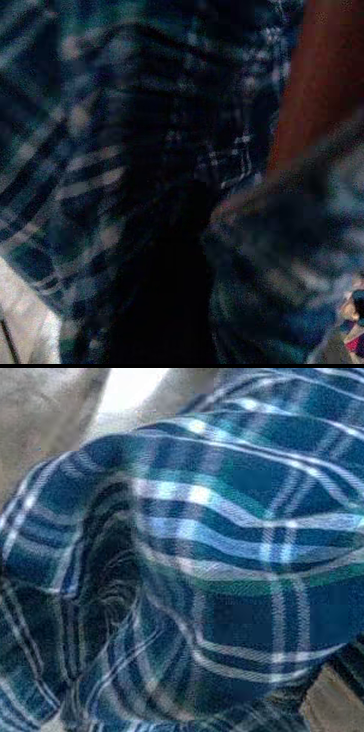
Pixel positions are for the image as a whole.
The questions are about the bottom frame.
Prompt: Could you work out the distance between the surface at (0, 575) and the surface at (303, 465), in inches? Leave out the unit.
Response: 2.3

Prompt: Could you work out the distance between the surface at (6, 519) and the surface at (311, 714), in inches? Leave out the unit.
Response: 2.8

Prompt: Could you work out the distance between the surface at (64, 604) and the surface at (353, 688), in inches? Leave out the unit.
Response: 2.2

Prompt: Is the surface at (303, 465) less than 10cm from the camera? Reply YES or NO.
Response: YES

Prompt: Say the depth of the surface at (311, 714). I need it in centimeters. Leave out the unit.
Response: 8.9

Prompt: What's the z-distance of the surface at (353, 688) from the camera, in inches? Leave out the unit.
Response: 3.3

